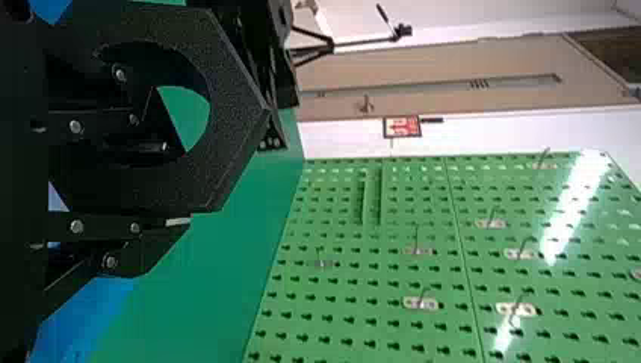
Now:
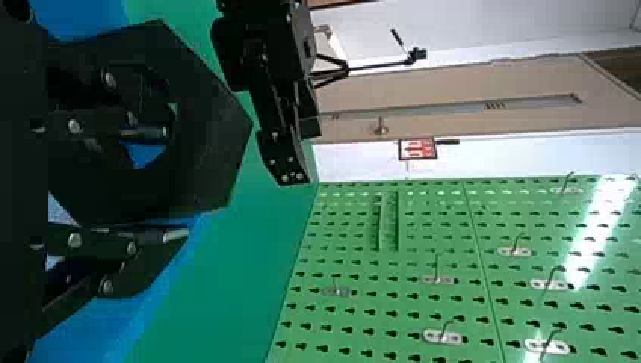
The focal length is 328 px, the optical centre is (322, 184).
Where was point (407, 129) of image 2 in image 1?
[392, 107]
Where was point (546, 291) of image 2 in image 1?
[518, 260]
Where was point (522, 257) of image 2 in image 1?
[497, 229]
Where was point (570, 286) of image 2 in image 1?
[540, 255]
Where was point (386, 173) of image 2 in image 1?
[371, 150]
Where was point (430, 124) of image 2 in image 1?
[414, 102]
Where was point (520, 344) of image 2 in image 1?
[492, 308]
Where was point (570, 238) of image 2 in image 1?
[543, 211]
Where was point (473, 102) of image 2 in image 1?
[457, 80]
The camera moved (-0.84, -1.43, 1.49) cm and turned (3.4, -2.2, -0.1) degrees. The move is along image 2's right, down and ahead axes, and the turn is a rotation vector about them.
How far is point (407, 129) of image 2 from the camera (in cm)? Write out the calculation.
Same point in image 1: (392, 107)
Lens distortion: small
Corrected for the turn = (392, 107) rotated by (-3.4, 2.2, 0.1) degrees = (404, 127)
Shift in x = 404 - 407 = -3 px, too small to triangulate
Depth by eye: about 171.5 cm
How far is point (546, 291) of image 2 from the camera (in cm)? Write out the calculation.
Same point in image 1: (518, 260)
Lens distortion: small
Corrected for the turn = (518, 260) rotated by (-3.4, 2.2, 0.1) degrees = (539, 283)
Shift in y = 283 - 291 = -8 px, too small to triangulate
Depth by eye: about 74.5 cm
